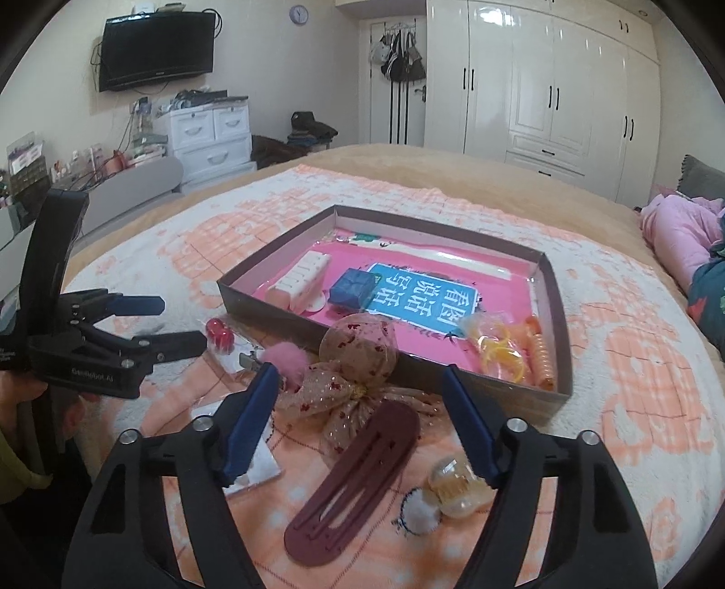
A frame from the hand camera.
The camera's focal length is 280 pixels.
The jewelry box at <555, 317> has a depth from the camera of 21.3 cm.
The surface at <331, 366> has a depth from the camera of 16.4 cm.
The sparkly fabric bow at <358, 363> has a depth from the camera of 16.0 cm.
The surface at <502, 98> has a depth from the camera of 173.6 cm.
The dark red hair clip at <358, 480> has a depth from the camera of 12.9 cm.
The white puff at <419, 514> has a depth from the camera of 11.6 cm.
